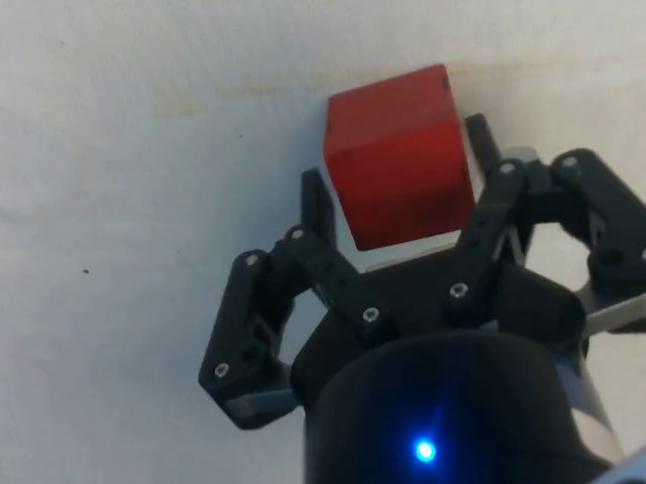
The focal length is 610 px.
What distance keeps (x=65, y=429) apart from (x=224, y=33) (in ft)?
1.004

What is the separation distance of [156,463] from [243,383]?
12.81 inches

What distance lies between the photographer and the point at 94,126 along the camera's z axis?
275mm

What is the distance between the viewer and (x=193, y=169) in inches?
11.27

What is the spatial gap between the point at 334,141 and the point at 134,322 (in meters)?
0.189

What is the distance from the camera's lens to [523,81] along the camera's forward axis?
0.823ft

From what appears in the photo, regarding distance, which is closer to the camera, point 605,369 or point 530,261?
point 530,261

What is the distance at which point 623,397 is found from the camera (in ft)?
1.210

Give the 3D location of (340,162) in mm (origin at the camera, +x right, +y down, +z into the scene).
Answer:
(6, -32, 219)

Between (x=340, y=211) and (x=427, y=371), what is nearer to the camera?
(x=427, y=371)

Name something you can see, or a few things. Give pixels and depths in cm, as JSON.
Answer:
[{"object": "red cube", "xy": [399, 151], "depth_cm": 21.4}]

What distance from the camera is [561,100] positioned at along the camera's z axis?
0.836 feet

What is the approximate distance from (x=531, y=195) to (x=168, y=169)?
6.78 inches

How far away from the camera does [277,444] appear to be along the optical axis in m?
0.420

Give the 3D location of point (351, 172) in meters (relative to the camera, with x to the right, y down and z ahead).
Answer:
(0.010, -0.029, 0.221)

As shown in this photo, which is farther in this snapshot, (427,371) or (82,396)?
(82,396)

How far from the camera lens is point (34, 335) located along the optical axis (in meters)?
0.365

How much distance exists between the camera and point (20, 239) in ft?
1.047
